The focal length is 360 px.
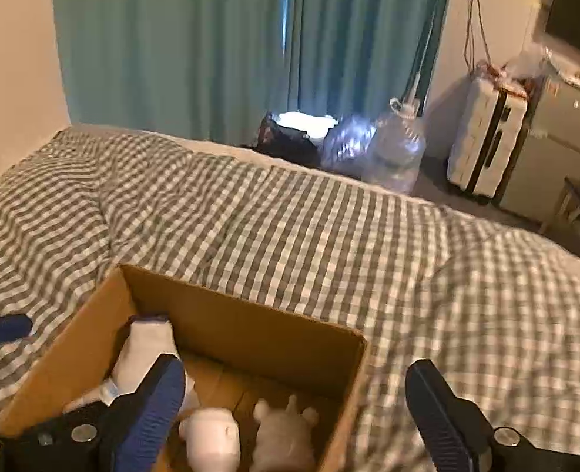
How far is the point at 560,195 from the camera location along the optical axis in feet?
5.131

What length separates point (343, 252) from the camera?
42.2 cm

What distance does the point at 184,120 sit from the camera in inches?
57.76

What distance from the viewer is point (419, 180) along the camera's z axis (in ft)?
6.309

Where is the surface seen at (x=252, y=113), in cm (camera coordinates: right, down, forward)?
(-21.5, -71.4, 201.8)

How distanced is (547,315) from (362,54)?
2.052 m

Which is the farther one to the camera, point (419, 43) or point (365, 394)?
point (419, 43)

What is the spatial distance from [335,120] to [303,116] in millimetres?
218

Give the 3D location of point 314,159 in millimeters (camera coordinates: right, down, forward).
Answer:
(141, -445, 2066)

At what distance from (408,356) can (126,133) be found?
2.170 feet

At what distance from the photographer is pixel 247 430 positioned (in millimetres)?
280

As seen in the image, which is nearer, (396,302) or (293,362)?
(293,362)

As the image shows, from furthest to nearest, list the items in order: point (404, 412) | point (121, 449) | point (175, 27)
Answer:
point (175, 27) → point (404, 412) → point (121, 449)

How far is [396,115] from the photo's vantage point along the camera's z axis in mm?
1600

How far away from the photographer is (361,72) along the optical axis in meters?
2.041

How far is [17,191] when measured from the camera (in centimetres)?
42.5

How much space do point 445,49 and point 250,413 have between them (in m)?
2.147

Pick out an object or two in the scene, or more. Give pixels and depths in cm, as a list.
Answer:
- sock (138,362): 26.4 cm
- box (238,318): 27.5 cm
